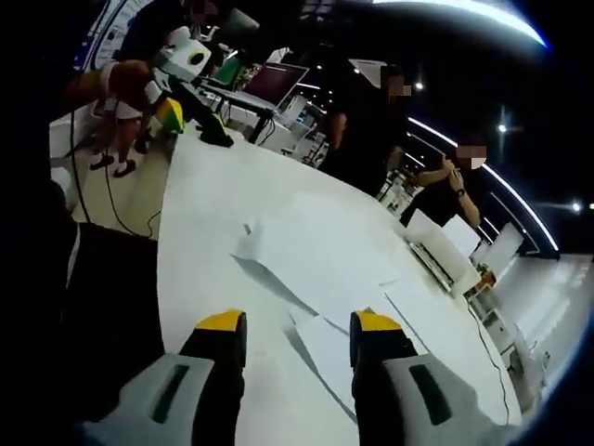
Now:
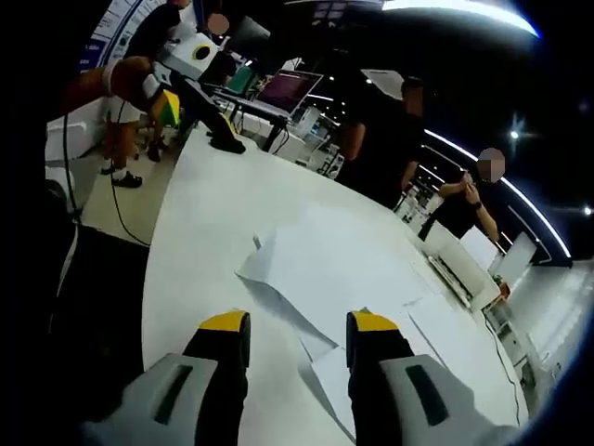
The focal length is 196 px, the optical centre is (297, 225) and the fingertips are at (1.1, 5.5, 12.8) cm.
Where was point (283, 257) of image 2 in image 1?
[273, 241]
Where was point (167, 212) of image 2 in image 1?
[168, 207]
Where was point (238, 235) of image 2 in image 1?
[230, 222]
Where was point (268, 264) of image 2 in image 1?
[259, 246]
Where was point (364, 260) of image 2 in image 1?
[345, 245]
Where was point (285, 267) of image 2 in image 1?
[273, 249]
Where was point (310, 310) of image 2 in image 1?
[294, 284]
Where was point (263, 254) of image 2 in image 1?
[253, 238]
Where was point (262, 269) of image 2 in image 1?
[253, 251]
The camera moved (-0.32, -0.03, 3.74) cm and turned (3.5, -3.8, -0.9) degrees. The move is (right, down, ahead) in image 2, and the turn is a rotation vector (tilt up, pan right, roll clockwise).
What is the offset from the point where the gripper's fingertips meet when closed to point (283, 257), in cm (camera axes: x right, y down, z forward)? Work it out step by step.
Same point in image 1: (273, 241)
Lens distortion: small
With the camera's turn undone = (273, 241) rotated by (-3.5, 3.8, 0.9) degrees = (286, 253)
Parallax in y = 253 - 257 = -4 px, too small to triangulate
Depth by eye ≈ 21.2 cm
Right of the camera = (x - centre x) · depth / focal length = (283 - 297) · 21.2 / 196 = -1.5 cm
Down from the camera = (y - centre y) · depth / focal length = (257 - 225) · 21.2 / 196 = 3.5 cm
From the fingertips = (right, down, depth) - fingertips = (-1.5, 3.5, 21.2) - (1.1, 5.5, 12.8) = (-2.6, -2.0, 8.4) cm
Between the fingers? no
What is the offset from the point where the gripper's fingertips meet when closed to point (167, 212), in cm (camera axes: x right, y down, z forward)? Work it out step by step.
Same point in image 1: (168, 207)
Lens distortion: too large to triangulate
Depth by eye ≈ 18.4 cm
Right of the camera ≈ -14.6 cm
Down from the camera ≈ -1.5 cm
From the fingertips = (right, down, depth) - fingertips = (-14.6, -1.5, 18.4) - (1.1, 5.5, 12.8) = (-15.7, -7.0, 5.6) cm
Between the fingers? no
